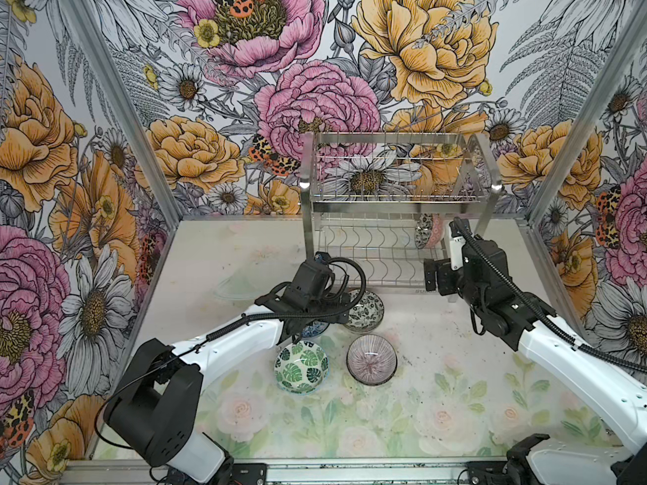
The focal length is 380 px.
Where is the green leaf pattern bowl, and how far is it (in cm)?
(301, 366), 88.0 cm
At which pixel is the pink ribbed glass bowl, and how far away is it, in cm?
(372, 359), 89.8 cm
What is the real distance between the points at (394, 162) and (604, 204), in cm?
55.5
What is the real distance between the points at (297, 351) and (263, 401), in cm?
13.3
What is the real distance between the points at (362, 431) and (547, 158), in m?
0.922
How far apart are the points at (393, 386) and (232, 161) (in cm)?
75.7
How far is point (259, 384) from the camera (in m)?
0.883
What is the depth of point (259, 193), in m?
1.195
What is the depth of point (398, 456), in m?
0.794
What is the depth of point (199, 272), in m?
1.091
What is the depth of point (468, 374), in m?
0.906
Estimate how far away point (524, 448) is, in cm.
67.0
